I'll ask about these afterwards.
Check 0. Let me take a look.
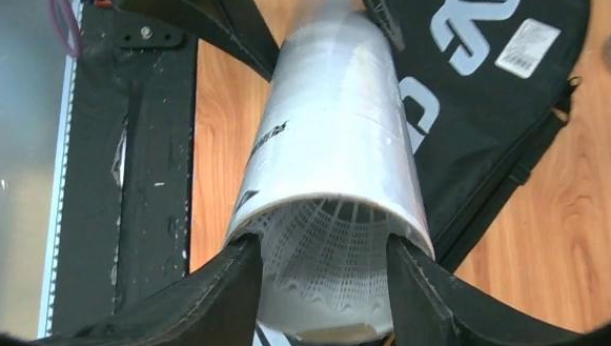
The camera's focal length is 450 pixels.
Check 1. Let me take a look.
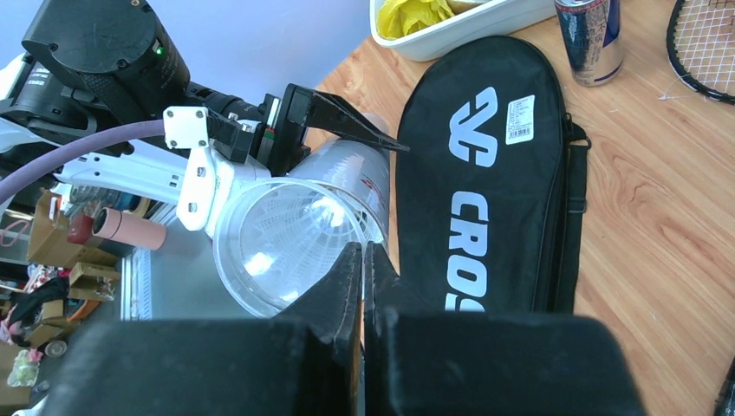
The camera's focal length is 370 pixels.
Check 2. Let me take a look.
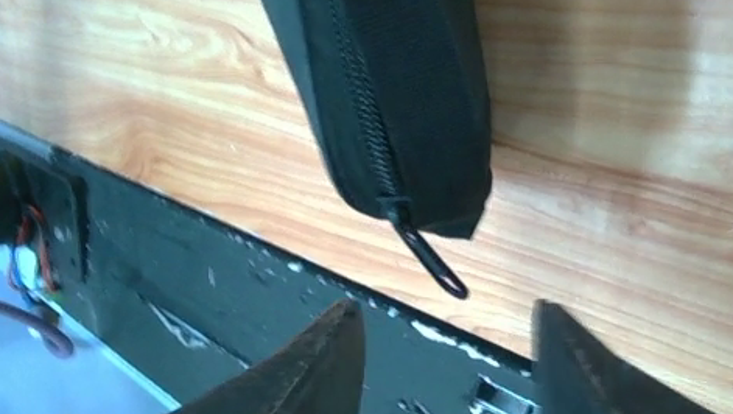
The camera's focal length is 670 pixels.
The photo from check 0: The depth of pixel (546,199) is 41.1 centimeters.
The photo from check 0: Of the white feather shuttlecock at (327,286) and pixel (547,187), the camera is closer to the white feather shuttlecock at (327,286).
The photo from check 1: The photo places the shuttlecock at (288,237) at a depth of 17.7 centimeters.
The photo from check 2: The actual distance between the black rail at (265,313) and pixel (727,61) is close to 22.9 centimeters.
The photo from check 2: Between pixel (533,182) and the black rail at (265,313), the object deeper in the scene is the black rail at (265,313).
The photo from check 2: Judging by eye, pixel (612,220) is 18.2 centimeters from the camera.
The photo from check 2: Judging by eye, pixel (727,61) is 15.2 centimeters from the camera.
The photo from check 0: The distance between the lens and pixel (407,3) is 46.0 centimeters.
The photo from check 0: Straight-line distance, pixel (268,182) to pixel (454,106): 34.4 centimeters.
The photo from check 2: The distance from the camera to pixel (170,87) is 34.7 centimeters.
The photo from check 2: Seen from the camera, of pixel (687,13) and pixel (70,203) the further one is pixel (70,203).
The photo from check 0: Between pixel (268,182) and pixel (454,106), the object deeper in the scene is pixel (454,106).
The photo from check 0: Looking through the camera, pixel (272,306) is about 14.8 centimeters away.
